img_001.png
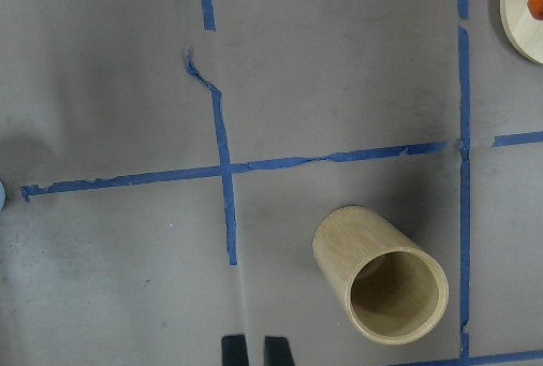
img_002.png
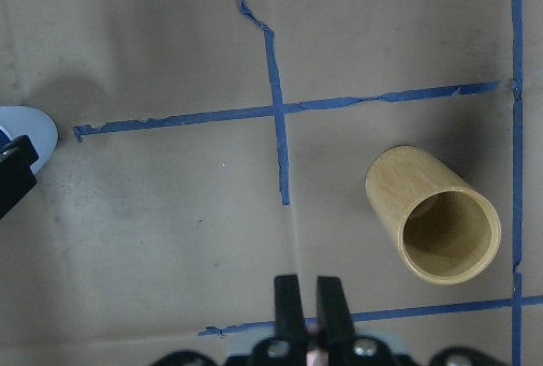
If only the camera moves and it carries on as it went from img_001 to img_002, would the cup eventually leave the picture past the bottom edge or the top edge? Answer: the top edge
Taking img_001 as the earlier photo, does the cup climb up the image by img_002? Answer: yes
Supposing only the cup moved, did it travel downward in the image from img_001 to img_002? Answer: no
